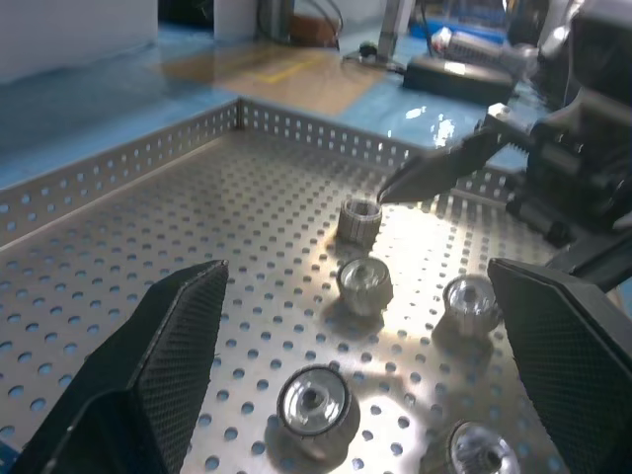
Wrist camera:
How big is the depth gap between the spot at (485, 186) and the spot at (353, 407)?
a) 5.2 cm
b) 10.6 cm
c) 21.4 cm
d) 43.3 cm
c) 21.4 cm
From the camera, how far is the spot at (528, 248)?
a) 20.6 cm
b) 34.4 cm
b) 34.4 cm
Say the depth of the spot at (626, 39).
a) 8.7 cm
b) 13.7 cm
b) 13.7 cm
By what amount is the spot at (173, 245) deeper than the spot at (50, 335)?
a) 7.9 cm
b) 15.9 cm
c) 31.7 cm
a) 7.9 cm
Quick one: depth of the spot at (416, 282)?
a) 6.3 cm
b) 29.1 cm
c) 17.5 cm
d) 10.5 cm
b) 29.1 cm
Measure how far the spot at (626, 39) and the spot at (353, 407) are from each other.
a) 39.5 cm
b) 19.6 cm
b) 19.6 cm
